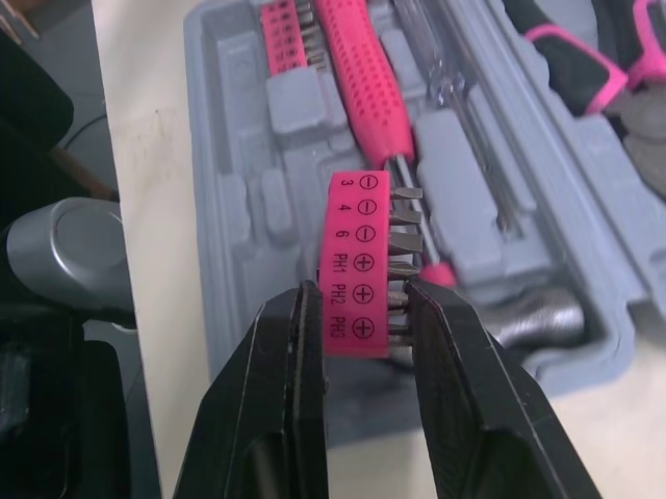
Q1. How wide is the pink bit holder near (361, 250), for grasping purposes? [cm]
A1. 1.7 centimeters.

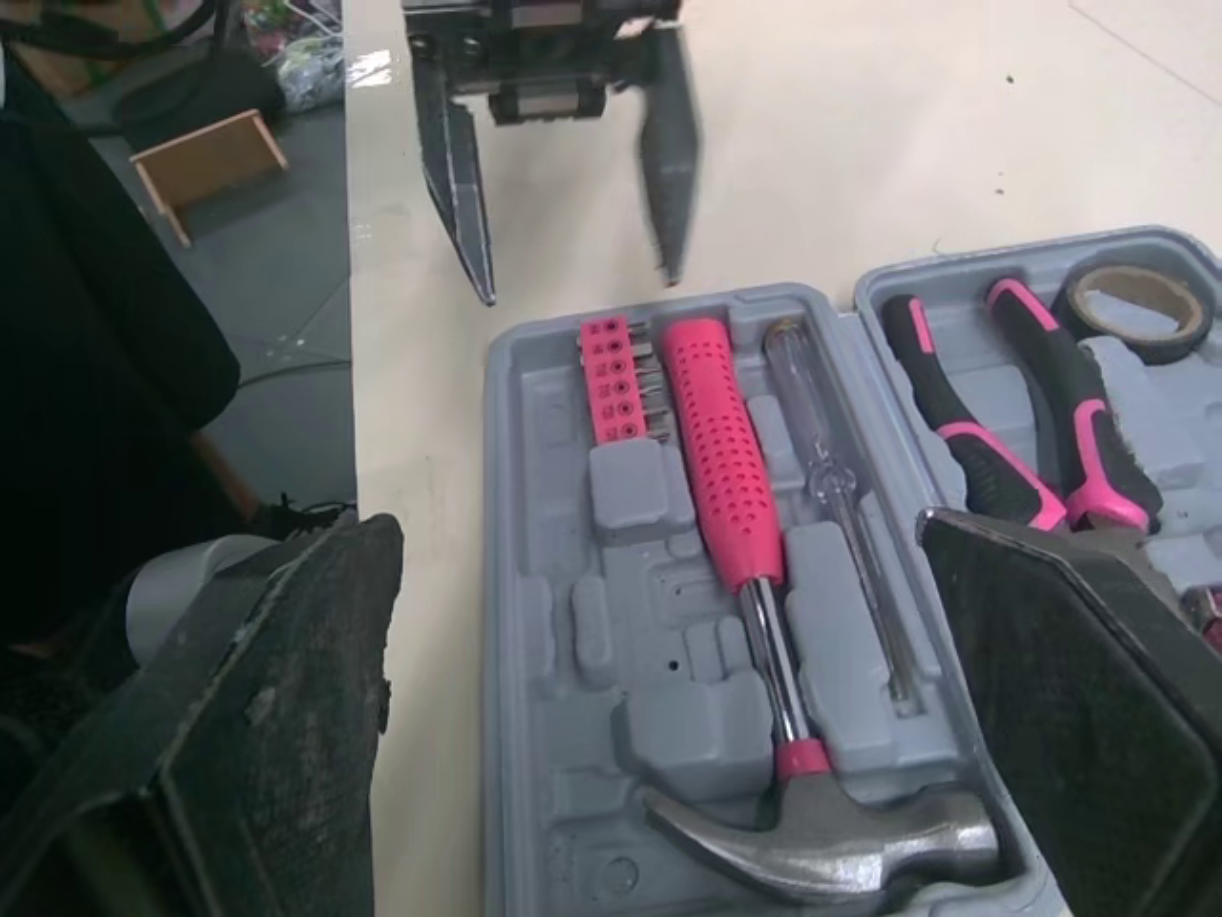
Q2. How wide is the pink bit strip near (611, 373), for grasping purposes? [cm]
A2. 1.7 centimeters.

